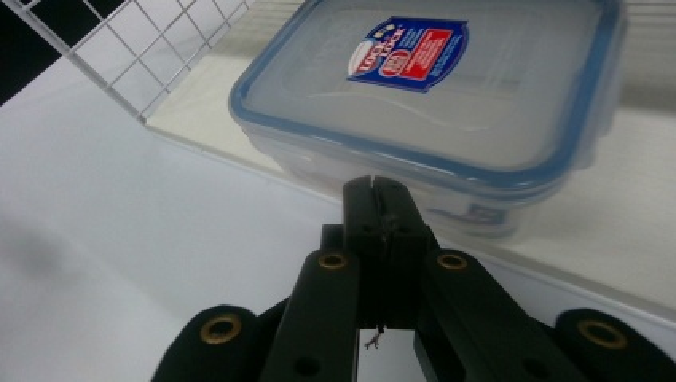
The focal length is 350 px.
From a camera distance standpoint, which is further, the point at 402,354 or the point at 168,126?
the point at 168,126

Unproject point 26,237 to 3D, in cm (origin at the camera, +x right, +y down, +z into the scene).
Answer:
(-20.9, 3.2, 23.1)

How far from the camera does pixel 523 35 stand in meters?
0.111

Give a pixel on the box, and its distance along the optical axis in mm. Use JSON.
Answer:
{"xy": [447, 88], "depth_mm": 109}

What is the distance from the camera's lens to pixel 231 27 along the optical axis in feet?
0.913

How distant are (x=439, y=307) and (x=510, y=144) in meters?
0.053

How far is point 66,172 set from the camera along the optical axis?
259 millimetres

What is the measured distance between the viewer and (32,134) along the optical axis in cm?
30.6

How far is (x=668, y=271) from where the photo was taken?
0.361 feet

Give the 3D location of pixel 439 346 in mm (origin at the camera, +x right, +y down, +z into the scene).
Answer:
(20, 30, 67)

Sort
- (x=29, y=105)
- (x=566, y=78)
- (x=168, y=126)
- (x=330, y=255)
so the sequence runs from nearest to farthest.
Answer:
1. (x=330, y=255)
2. (x=566, y=78)
3. (x=168, y=126)
4. (x=29, y=105)

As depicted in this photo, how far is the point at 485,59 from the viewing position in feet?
0.363

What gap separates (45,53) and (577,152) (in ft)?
1.828

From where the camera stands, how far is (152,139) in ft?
0.825

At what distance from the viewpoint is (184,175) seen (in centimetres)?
22.1

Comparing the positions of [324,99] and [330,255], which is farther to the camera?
[324,99]

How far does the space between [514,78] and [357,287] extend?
82mm

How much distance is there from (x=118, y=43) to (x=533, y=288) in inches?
16.77
